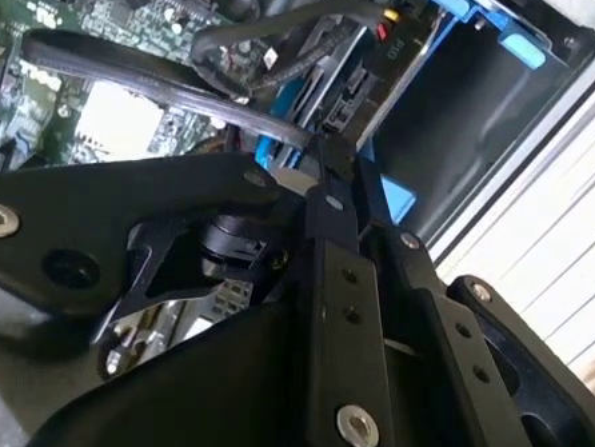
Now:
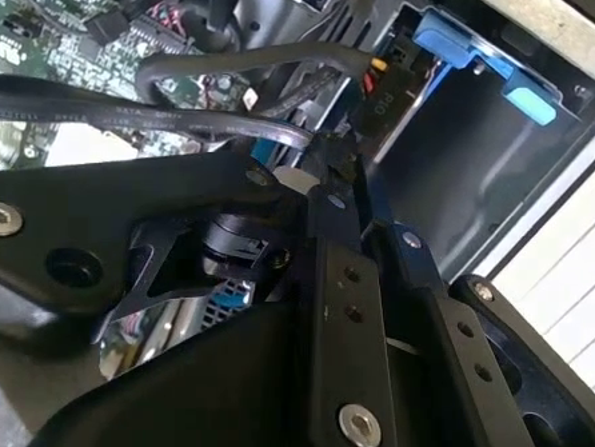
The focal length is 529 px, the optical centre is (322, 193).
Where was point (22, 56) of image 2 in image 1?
[57, 21]
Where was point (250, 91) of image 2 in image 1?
[270, 51]
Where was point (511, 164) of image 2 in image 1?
[508, 112]
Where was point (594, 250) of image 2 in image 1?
[589, 212]
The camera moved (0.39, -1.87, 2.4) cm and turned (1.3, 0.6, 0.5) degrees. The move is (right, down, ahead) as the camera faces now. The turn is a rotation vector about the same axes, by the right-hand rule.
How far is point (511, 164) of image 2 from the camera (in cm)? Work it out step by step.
Match in image 1: (508, 112)
Lens distortion: small
Without the rotation = (508, 112) rotated by (-1.3, -0.6, -0.5) degrees = (501, 123)
Disparity in y = 123 - 164 = -41 px
Pixels from centre = 123 - 193 = -70 px
Depth = (focal length * move down - pixels from centre * move ahead) / disparity = (529 * (-1.87) - (-70) * 2.4) / (-41) = (-989.23 - (-168)) / (-41) = -821.23 / (-41) = 20.0 cm
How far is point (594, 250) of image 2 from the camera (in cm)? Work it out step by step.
Match in image 1: (589, 212)
Lens distortion: small
Without the rotation = (589, 212) rotated by (-1.3, -0.6, -0.5) degrees = (583, 222)
Disparity in y = 222 - 250 = -28 px
Pixels from centre = 222 - 193 = 29 px
Depth = (focal length * move down - pixels from centre * move ahead) / disparity = (529 * (-1.87) - 29 * 2.4) / (-28) = (-989.23 - 69.6) / (-28) = -1058.83 / (-28) = 37.8 cm
